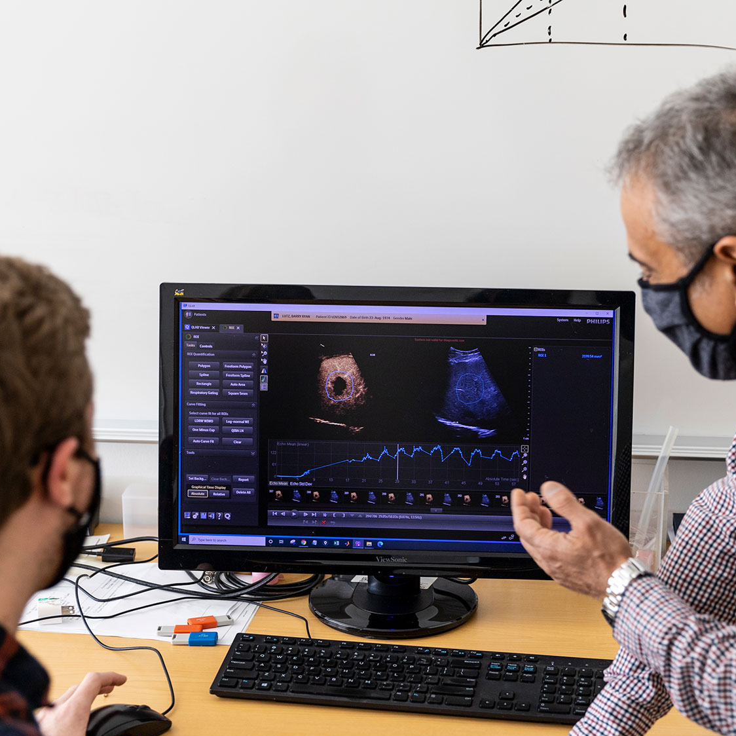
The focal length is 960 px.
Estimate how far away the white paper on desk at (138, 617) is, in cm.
160.7
